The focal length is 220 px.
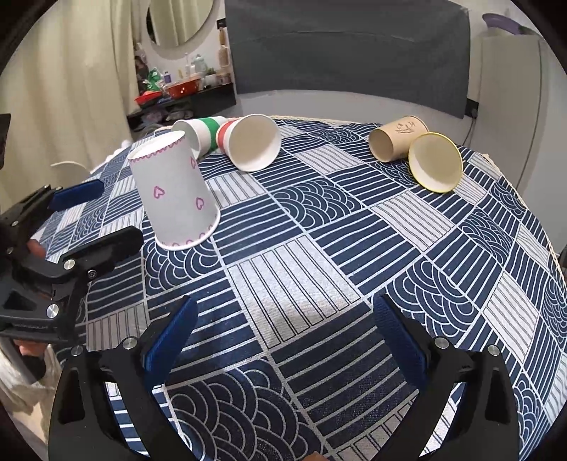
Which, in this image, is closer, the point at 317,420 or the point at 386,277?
the point at 317,420

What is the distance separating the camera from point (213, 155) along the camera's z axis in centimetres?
32.2

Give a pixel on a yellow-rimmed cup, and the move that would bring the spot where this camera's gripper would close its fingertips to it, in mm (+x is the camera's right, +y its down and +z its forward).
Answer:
[436,163], offset (191, -127, 83)

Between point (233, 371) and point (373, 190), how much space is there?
0.221m

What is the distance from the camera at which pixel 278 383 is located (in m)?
0.103

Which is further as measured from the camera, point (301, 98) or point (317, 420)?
point (301, 98)

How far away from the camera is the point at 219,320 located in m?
0.135

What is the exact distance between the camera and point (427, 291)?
0.438ft

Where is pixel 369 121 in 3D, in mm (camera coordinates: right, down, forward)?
(408, -539, 860)

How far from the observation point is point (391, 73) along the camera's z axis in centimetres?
65.3

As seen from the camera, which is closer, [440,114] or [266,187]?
[266,187]

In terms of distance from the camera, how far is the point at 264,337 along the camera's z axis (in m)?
0.125

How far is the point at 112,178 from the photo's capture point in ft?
1.118

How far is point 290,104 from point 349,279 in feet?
3.449

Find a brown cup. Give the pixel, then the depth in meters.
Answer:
(395, 138), 0.242 meters

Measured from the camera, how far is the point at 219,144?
0.946 feet

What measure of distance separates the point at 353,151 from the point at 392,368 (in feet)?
0.979

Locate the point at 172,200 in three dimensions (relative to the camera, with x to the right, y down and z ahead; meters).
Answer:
(-0.088, -0.028, 0.156)

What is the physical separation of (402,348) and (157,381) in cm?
10.2
